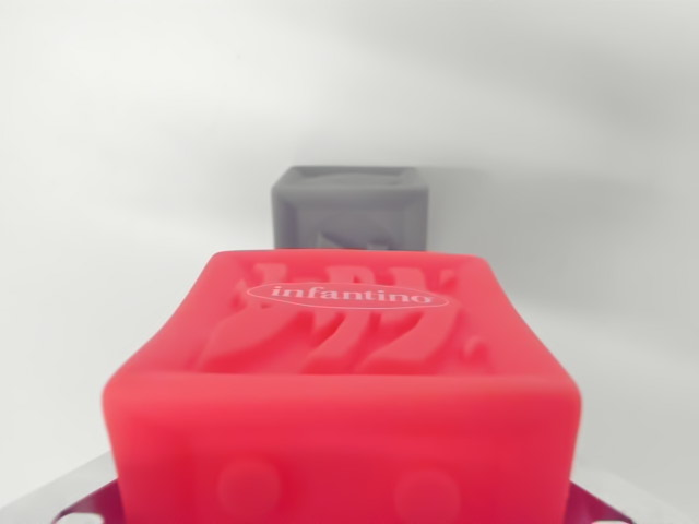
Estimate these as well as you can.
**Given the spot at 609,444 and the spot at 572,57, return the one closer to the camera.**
the spot at 572,57

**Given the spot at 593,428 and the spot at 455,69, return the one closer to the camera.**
the spot at 455,69

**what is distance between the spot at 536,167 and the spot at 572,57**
4.5 cm

